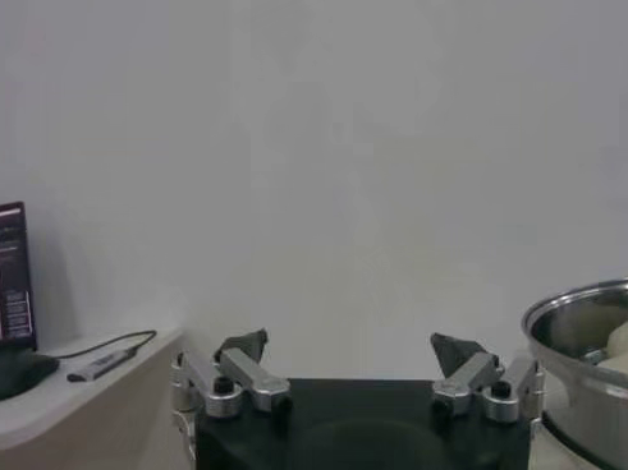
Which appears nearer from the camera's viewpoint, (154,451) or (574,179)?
(574,179)

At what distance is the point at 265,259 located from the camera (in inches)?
27.63

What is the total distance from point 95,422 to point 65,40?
672 millimetres

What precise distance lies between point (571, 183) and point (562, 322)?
0.284 meters

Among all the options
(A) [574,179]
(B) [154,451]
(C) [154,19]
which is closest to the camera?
(A) [574,179]

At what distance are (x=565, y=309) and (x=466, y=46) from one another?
41.4cm

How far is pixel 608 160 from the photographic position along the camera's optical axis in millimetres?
601

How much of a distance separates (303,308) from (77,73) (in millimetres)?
553

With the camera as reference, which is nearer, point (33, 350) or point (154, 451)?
point (33, 350)

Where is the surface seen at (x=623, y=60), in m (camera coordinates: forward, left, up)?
(0.586, -0.451, 0.254)

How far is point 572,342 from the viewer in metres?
0.428

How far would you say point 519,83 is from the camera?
24.18 inches

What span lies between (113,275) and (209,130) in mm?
303

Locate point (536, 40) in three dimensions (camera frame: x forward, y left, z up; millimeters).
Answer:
(605, -331, 289)

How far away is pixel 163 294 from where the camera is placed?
0.736 meters

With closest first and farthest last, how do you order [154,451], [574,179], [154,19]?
[574,179] → [154,19] → [154,451]

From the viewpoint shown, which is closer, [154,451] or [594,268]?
[594,268]

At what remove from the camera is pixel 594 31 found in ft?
1.936

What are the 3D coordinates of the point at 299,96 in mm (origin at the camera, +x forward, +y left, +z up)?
(672, 21, 220)

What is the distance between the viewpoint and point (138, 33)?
708 mm

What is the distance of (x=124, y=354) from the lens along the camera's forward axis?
0.575m

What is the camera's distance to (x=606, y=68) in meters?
0.591

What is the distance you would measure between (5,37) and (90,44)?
6.15 inches
